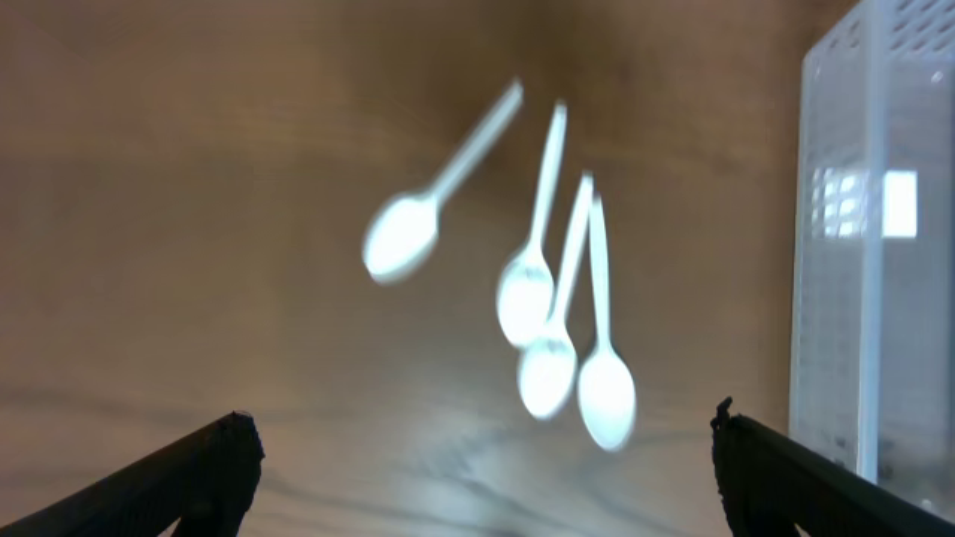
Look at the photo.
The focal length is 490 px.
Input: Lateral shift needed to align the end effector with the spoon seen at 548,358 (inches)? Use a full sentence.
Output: The lateral shift required before the jaws line up with the spoon seen at 548,358 is 1.9 inches to the right.
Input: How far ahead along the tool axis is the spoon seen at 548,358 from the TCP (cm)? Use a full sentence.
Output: The spoon seen at 548,358 lies ahead of the gripper tips, along the gripper axis, by 20.4 centimeters.
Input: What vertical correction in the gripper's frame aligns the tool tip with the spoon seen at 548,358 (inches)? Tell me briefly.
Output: The gripper should go 5.2 inches down.
